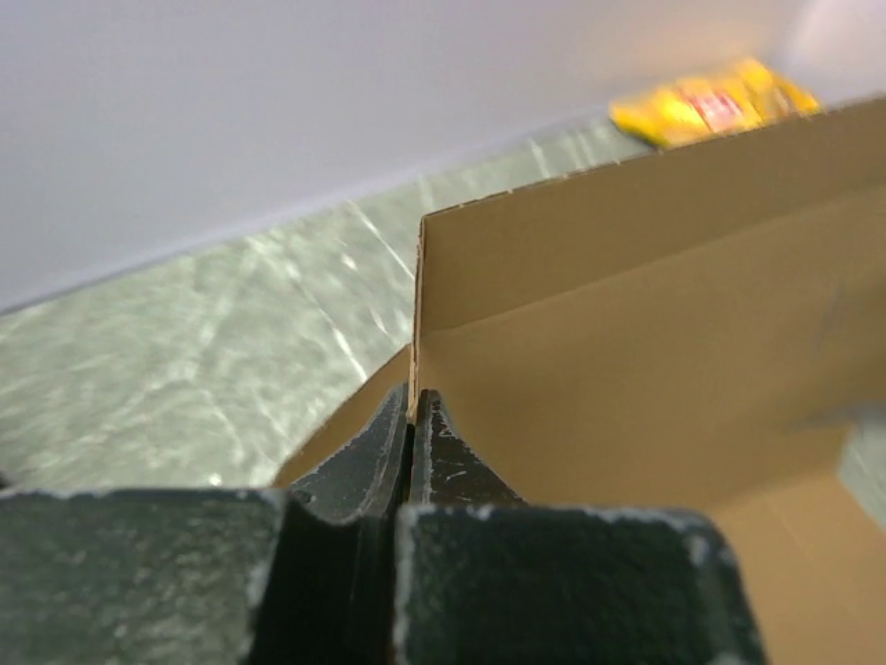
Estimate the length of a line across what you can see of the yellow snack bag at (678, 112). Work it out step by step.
Physical span ≈ 22.2 cm
Edge pixels: (619, 128), (790, 83)
Span in pixels = √((790 - 619)² + (128 - 83)²) = 177 px
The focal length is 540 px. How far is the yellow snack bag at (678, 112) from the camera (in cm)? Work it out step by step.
Depth = focal length × physical span / span in pixels = 540 × 22.2 / 177 = 67.7 cm
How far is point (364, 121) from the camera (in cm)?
58.1
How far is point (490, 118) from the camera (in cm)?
64.7
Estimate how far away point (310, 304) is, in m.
0.547
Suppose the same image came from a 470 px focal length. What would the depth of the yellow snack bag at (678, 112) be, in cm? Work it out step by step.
Depth = focal length × physical span / span in pixels = 470 × 22.2 / 177 = 58.9 cm
